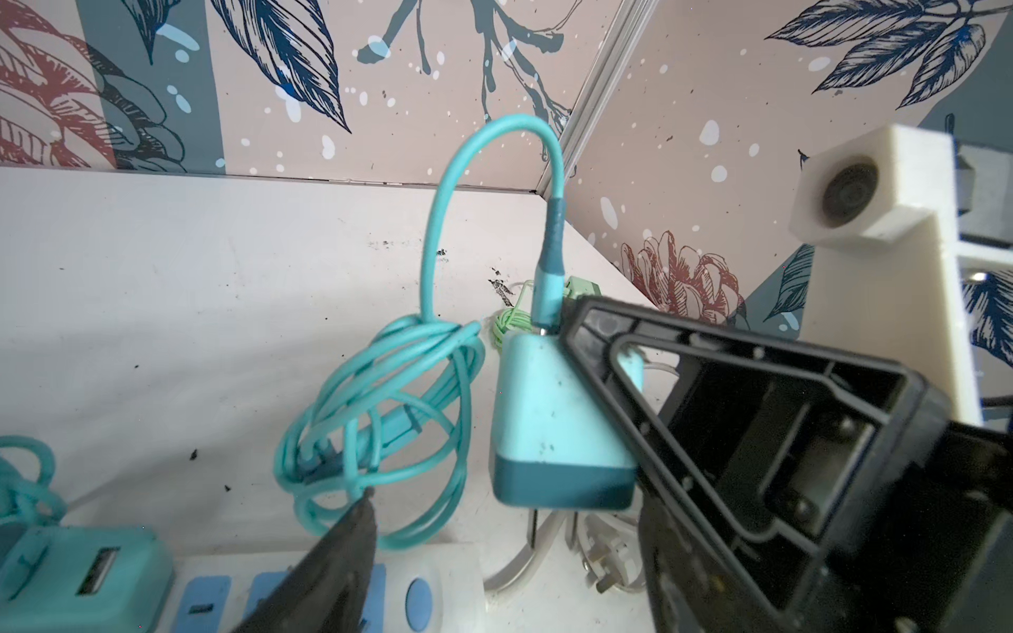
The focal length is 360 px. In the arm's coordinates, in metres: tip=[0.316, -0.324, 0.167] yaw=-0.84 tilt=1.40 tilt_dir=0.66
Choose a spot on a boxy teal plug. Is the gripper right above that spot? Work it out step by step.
Boxy teal plug: at (552, 418)
Where the gripper would land: (504, 510)
Error right in the picture ≈ 0.005 m
Error up in the picture ≈ 0.014 m
Picture right, in the arm's axes = (cos(yaw), sin(yaw)) = (cos(-0.84), sin(-0.84)) = (0.667, -0.745)
Picture up, in the arm's axes = (-sin(yaw), cos(yaw)) = (0.745, 0.667)
Move = error right * picture right + error up * picture up = 0.005 * (0.667, -0.745) + 0.014 * (0.745, 0.667) = (0.014, 0.006) m
Target = tip + move = (0.316, -0.324) + (0.014, 0.006) = (0.330, -0.318) m
Length of the move = sqrt(0.014^2 + 0.006^2) = 0.015 m
Lined up (within 0.02 m)? 0.015 < 0.02, so yes
